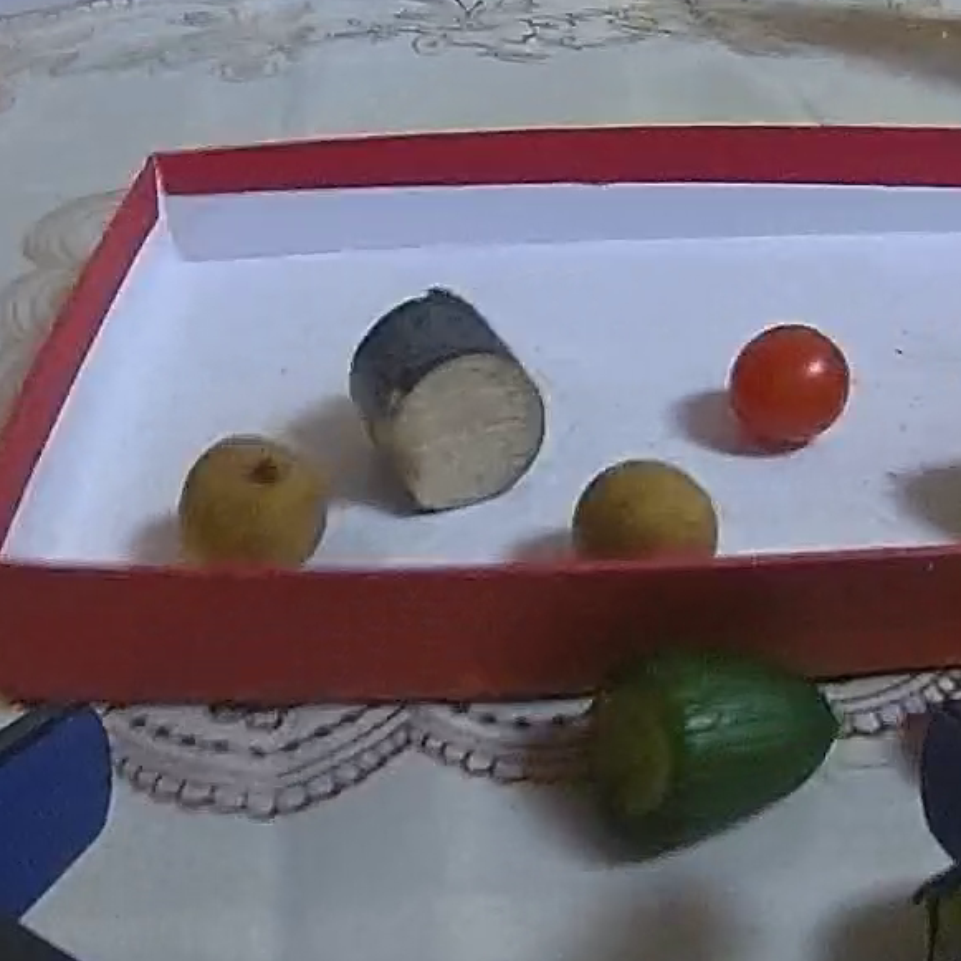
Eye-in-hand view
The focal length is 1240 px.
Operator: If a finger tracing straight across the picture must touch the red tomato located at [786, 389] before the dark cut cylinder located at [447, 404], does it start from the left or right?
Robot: right
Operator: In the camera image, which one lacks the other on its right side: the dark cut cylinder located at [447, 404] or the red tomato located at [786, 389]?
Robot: the red tomato
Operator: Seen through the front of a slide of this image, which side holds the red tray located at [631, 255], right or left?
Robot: right
